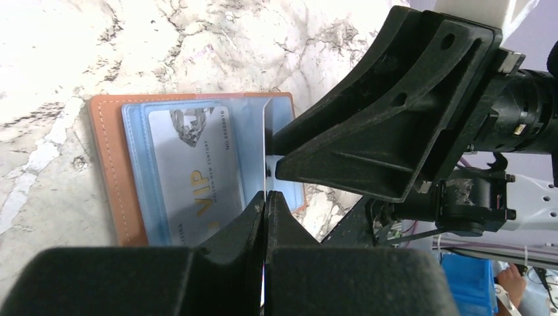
<question>What's the range from the camera to pixel <458, 138> (centimeters)?</question>
<answer>About 15.6 centimeters.</answer>
<question>What's the range from the camera to pixel <506, 251> (centimeters)?</question>
<answer>About 62.9 centimeters.</answer>
<question>What's the range from the camera to pixel <343, 232> (centimeters)?</question>
<answer>About 33.6 centimeters.</answer>
<question>What's the range from the camera to pixel <381, 184> (centimeters)?</question>
<answer>About 18.0 centimeters.</answer>
